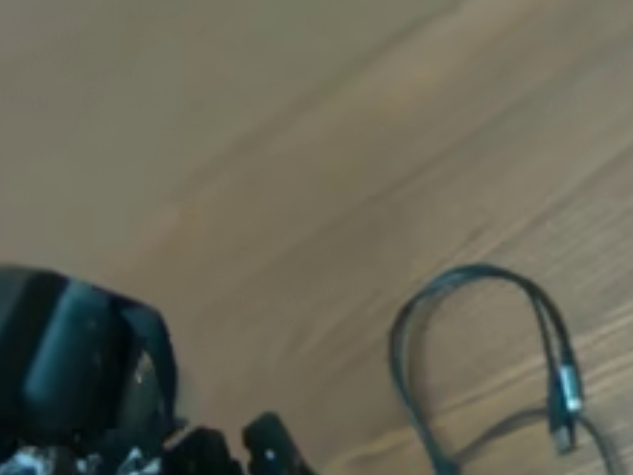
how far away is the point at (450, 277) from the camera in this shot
approximately 71 centimetres

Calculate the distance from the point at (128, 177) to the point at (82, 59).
approximately 16 centimetres

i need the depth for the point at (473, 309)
approximately 68 centimetres

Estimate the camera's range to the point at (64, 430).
approximately 40 centimetres

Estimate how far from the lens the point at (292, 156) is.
approximately 92 centimetres

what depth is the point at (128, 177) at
approximately 102 centimetres

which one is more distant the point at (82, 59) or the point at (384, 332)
the point at (82, 59)

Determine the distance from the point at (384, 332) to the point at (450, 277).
approximately 7 centimetres

